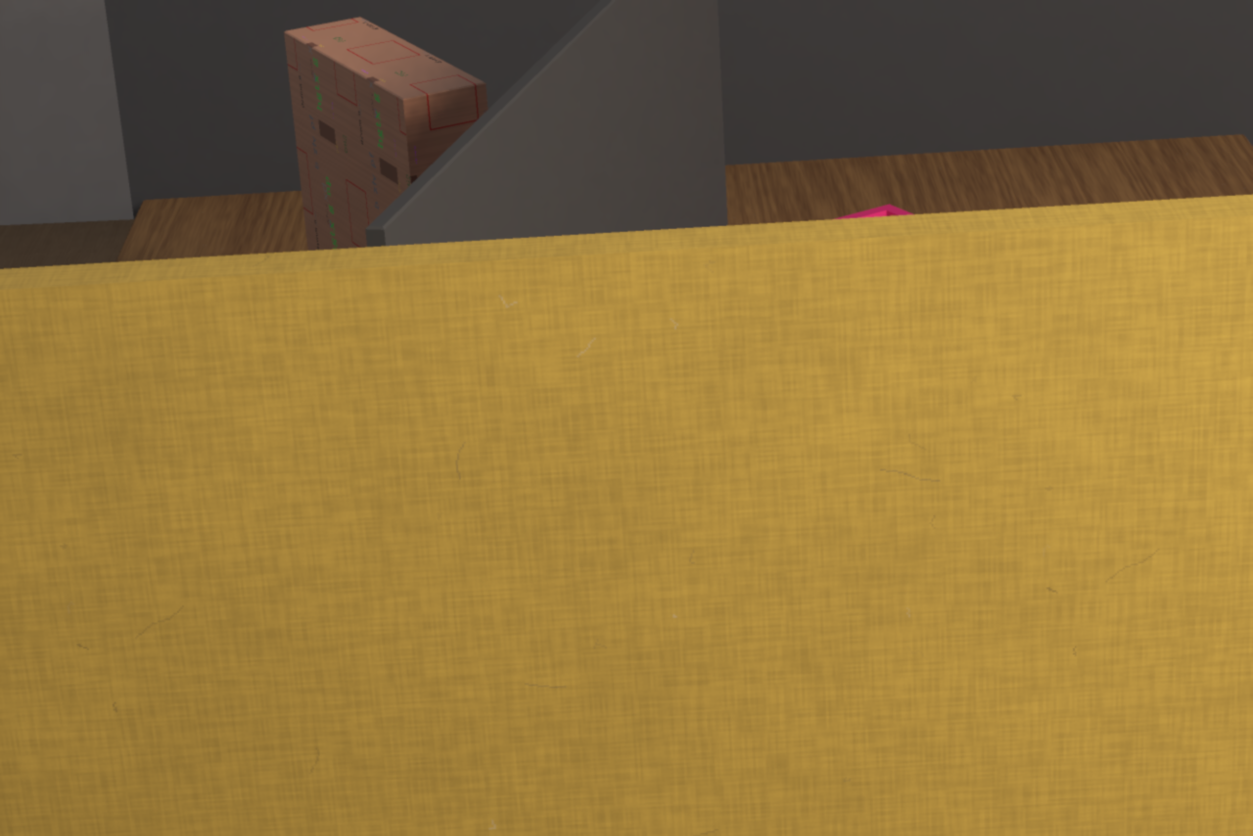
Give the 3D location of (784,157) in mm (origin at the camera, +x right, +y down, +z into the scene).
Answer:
(150, -247, 2618)

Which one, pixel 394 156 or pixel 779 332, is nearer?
pixel 779 332

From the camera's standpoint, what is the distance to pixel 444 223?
1.17m

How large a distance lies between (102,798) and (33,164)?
4.67 m

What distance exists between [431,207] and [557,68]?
18.6 centimetres

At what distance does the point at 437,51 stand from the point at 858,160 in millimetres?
409

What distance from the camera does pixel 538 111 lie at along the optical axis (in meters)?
1.28

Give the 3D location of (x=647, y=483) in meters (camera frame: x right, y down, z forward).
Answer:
(0.007, 0.022, 0.923)

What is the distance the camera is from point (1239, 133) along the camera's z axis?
2616mm

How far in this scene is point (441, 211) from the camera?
1.16 m

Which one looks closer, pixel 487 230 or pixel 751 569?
pixel 751 569

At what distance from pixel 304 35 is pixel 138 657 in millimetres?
1009

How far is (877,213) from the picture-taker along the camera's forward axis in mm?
2246

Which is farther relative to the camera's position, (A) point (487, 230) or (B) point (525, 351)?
(A) point (487, 230)

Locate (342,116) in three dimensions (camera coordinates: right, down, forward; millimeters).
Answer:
(-190, -201, 1846)

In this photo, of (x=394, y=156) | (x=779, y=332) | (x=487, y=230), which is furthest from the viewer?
(x=394, y=156)

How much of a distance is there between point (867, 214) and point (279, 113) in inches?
25.20

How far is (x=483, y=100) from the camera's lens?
1767 mm

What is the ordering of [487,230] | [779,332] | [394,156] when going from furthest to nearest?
[394,156]
[487,230]
[779,332]

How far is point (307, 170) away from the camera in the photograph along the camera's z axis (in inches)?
76.05

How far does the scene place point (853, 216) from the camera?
2.24 meters

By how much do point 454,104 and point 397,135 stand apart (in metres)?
0.04

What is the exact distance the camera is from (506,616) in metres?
0.94
